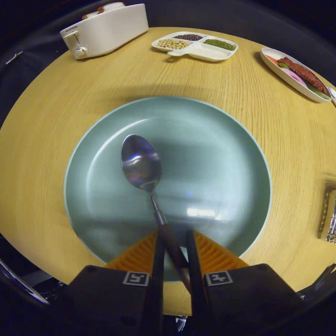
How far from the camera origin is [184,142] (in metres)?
0.157

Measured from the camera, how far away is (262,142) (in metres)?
0.162

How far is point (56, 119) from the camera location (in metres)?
0.186

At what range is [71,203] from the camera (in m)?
0.132

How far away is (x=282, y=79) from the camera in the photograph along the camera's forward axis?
0.622 ft

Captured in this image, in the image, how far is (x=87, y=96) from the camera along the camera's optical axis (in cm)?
19.0

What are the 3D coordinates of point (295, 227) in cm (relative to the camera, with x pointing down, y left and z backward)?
(8.9, -16.9, -13.6)

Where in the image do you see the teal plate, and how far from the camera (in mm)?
(220, 140), 154 mm

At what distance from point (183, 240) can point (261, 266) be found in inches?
3.54

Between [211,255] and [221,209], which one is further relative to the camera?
[221,209]

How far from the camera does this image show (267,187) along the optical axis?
0.417 feet

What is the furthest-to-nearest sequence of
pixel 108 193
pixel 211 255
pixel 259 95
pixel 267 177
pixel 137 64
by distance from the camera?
pixel 137 64 → pixel 259 95 → pixel 108 193 → pixel 267 177 → pixel 211 255

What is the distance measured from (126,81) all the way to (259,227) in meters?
0.276

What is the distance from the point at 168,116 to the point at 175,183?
0.275ft

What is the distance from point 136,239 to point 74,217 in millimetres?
70

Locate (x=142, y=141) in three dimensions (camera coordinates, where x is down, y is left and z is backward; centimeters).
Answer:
(-3.1, 2.6, -15.3)

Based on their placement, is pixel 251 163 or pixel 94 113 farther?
pixel 94 113

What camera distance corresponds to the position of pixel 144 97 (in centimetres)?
18.2
